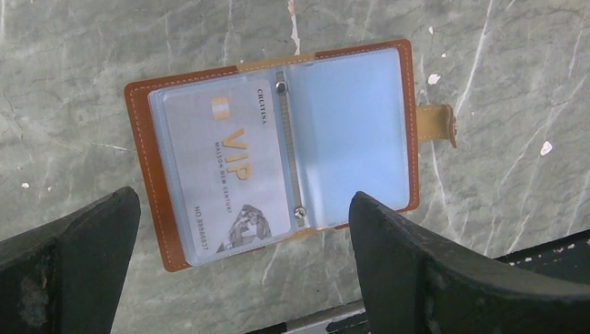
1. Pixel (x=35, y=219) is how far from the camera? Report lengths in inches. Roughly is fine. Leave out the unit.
7
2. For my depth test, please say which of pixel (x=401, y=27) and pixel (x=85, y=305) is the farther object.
pixel (x=401, y=27)
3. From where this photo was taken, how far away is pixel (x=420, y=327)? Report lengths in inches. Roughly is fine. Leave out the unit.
3
